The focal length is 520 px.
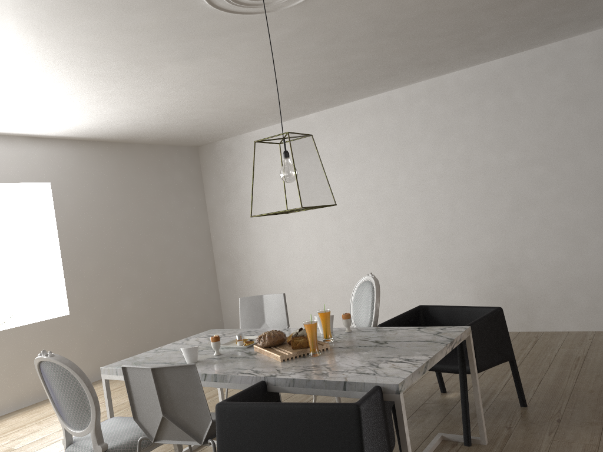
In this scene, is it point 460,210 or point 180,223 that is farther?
point 180,223

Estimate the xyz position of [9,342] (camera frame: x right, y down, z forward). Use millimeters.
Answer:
(-2491, 993, 4459)

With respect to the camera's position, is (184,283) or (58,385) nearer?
(58,385)

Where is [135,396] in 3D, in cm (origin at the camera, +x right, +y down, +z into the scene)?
(-67, 69, 211)

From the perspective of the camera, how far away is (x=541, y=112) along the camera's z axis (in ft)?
14.2

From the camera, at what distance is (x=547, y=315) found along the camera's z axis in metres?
4.44

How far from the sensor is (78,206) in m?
5.14

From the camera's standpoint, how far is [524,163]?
4.44 metres

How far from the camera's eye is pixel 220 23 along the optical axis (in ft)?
9.56

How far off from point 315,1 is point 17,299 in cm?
399

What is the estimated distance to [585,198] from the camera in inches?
166

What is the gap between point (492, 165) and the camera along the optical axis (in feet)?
15.1

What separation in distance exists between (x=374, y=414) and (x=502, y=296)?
10.6 feet

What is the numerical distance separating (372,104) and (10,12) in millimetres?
3448

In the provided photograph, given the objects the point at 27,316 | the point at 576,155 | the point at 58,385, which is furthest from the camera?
the point at 27,316

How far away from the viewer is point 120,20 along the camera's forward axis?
269 centimetres

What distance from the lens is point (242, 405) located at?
1864 mm

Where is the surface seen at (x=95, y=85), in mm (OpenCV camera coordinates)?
(-1440, -982, 3653)

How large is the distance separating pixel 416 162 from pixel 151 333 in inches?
131

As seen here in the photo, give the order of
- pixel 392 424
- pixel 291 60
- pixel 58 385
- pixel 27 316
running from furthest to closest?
1. pixel 27 316
2. pixel 291 60
3. pixel 58 385
4. pixel 392 424

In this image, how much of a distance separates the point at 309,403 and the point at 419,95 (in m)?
3.80

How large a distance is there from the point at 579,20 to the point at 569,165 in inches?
44.1

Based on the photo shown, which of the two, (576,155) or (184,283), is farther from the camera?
(184,283)
